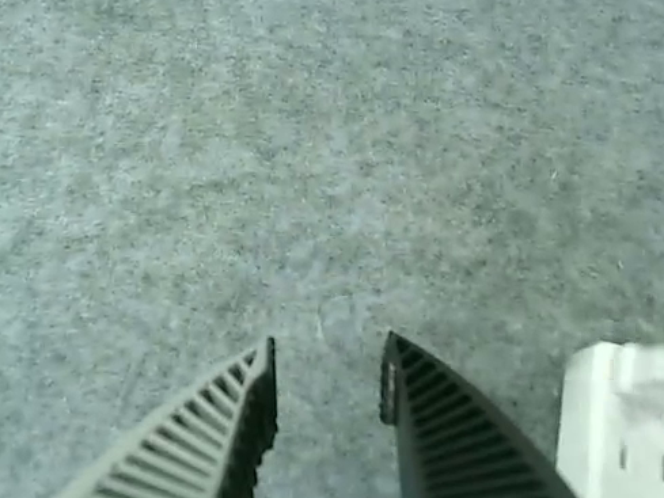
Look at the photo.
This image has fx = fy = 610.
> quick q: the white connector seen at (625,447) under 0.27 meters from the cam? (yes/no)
yes
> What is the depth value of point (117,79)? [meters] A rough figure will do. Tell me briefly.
The distance from the camera to point (117,79) is 0.22 meters.
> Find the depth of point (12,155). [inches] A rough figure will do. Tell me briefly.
Seen from the camera, point (12,155) lies at a depth of 8 inches.
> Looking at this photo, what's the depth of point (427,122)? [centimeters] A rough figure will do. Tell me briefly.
Point (427,122) lies at roughly 22 centimeters from the camera.
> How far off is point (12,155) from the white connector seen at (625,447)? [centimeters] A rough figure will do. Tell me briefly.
Measured in 3D, the distance from the white connector seen at (625,447) to point (12,155) is 21 centimeters.
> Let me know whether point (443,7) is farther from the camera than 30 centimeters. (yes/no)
no
